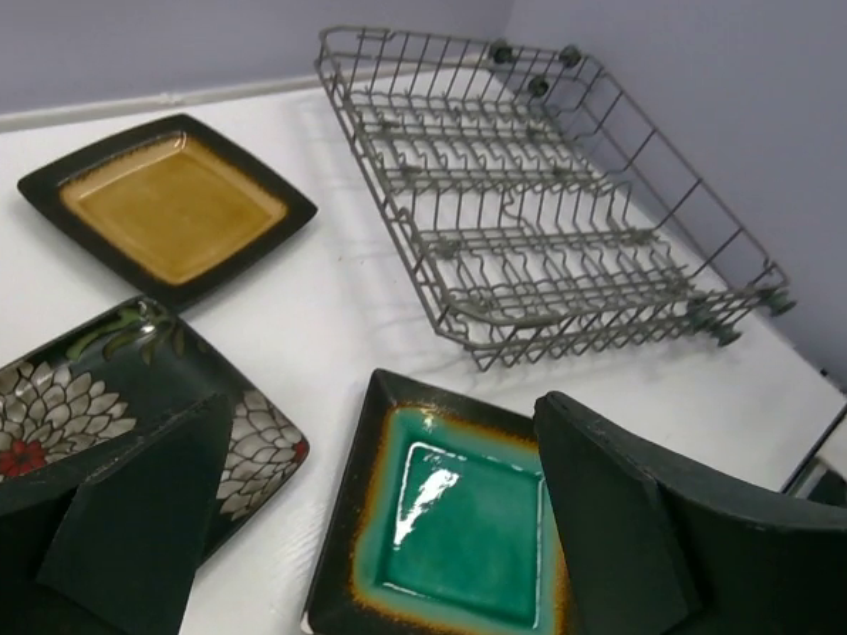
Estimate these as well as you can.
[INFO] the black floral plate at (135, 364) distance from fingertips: 33.3 cm
